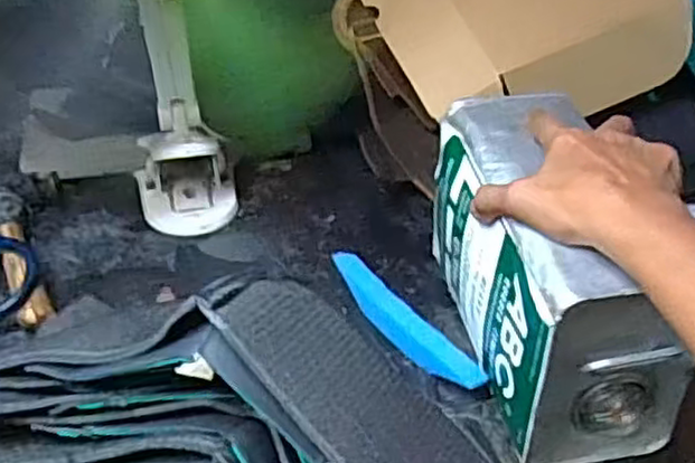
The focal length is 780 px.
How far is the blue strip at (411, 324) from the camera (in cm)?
60.9
